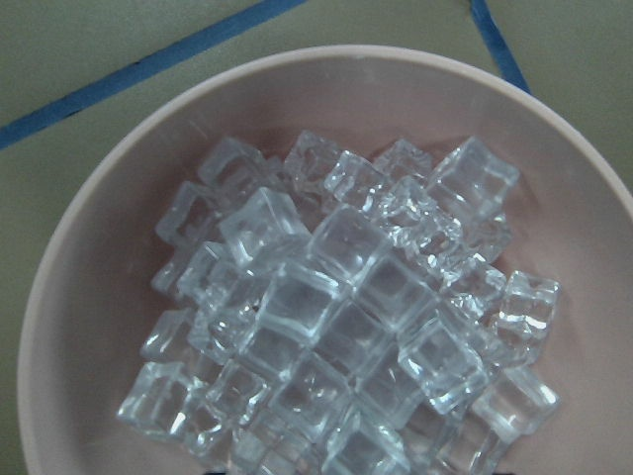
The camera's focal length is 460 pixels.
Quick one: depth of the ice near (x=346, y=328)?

17.4 cm

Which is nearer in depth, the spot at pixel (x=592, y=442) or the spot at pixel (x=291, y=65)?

The spot at pixel (x=291, y=65)

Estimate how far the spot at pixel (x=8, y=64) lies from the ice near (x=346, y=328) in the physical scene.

21.4 cm

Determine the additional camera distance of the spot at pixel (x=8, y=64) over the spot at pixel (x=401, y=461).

6.1 cm

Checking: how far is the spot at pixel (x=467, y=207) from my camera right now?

18.0 cm

